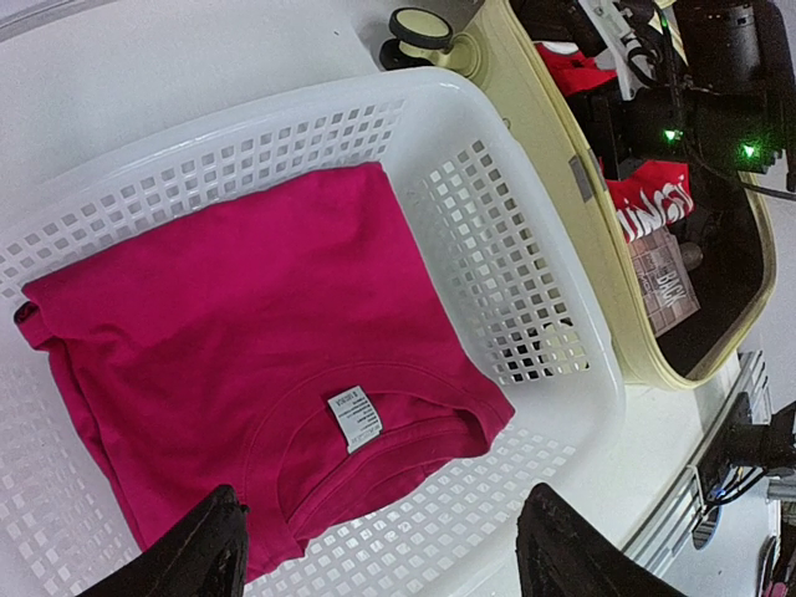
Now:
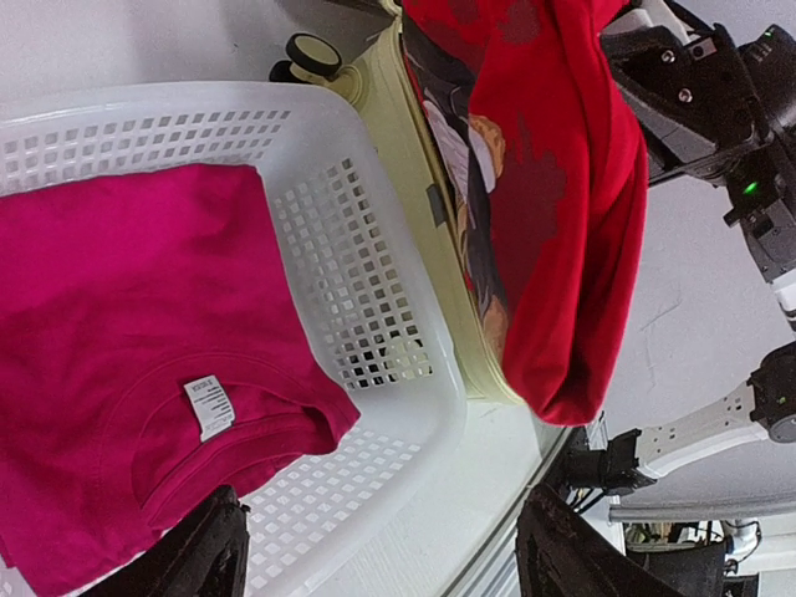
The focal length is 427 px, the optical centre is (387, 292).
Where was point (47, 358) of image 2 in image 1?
[186, 387]
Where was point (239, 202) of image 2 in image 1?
[367, 203]
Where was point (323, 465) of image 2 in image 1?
[475, 469]
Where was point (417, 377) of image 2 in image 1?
[573, 372]
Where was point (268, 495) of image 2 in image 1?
[417, 501]
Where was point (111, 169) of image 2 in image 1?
[222, 195]
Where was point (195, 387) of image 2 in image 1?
[340, 401]
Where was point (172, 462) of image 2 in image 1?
[318, 475]
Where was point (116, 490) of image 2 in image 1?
[261, 506]
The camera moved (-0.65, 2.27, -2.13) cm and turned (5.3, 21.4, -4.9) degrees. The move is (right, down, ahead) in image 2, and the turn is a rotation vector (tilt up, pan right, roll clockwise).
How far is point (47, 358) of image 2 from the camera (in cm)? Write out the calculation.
Same point in image 1: (186, 387)
Lens distortion: too large to triangulate
Estimated depth ≈ 17.9 cm
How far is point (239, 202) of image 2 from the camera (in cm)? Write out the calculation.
Same point in image 1: (367, 203)
Lens distortion: too large to triangulate
Estimated depth ≈ 26.3 cm
